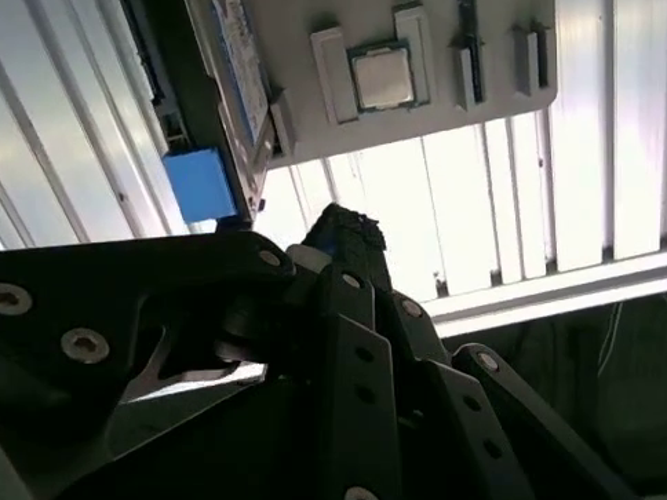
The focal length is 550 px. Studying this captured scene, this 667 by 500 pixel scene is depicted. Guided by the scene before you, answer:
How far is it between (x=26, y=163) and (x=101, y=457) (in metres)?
0.345

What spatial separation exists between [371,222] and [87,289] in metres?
0.105

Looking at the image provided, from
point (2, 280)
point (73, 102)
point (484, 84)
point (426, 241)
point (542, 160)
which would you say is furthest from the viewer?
point (426, 241)

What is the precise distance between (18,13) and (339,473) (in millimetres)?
351

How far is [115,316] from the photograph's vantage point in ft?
0.255

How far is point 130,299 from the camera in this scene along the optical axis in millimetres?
82

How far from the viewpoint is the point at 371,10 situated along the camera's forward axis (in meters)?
0.313

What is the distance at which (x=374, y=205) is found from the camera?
37.7cm

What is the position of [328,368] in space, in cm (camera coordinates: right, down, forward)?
(-0.1, 1.9, 8.5)

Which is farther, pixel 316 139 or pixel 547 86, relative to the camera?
pixel 316 139

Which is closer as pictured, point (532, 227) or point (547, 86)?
point (547, 86)

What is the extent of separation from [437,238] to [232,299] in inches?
11.85

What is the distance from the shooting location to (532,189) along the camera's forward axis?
0.374 metres

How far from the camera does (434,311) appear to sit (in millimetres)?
416

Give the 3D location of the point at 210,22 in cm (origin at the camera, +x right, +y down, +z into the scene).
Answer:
(-4.4, -8.2, 19.8)

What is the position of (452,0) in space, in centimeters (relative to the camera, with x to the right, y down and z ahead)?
(6.6, -13.8, 31.1)

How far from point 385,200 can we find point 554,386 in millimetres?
1335

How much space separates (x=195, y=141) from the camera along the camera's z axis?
19.4cm

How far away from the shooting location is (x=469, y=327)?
42.1 cm

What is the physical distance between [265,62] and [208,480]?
0.292 m

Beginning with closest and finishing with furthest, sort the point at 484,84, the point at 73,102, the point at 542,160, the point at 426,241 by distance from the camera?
the point at 484,84, the point at 73,102, the point at 542,160, the point at 426,241

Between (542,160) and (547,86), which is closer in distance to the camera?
(547,86)

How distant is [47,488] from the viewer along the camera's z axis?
0.202 ft
